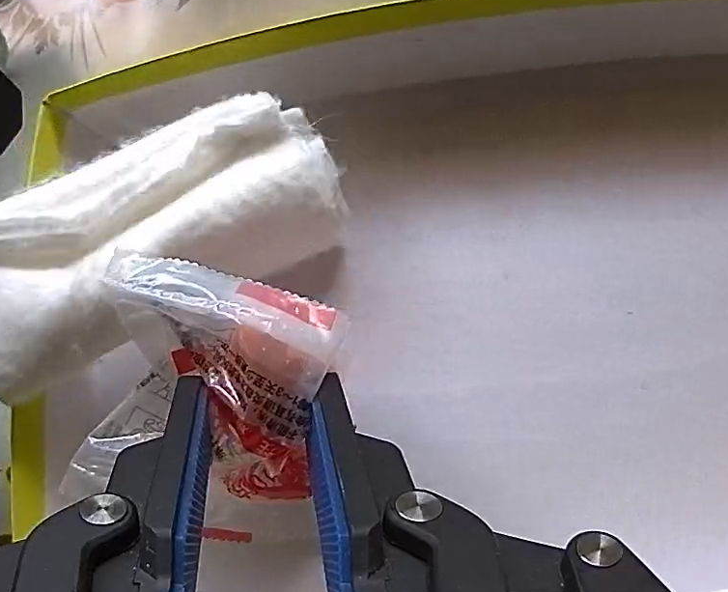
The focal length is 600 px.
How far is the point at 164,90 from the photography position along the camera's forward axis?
15.3 cm

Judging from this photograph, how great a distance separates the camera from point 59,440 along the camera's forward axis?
0.146m

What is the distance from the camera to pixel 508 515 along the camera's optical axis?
0.139 m

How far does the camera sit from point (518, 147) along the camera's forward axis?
5.99 inches

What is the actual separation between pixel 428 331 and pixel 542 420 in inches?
1.45

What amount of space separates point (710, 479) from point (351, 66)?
0.145 m

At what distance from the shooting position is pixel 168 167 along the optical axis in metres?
0.134

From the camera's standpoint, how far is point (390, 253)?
0.155 m

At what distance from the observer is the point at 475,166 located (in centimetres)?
15.4

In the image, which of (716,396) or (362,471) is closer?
(362,471)

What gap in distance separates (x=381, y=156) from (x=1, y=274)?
10.4 centimetres

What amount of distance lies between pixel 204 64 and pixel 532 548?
13.8 centimetres

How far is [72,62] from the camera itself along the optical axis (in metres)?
0.195

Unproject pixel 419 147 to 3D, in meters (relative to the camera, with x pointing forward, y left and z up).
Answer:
(0.158, -0.016, 0.040)

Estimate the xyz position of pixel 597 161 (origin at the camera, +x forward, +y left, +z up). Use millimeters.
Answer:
(147, -63, 34)

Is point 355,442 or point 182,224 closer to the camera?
point 355,442

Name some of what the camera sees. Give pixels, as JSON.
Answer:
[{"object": "small clear plastic packet", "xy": [254, 348]}]

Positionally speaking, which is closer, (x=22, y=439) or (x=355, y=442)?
(x=355, y=442)
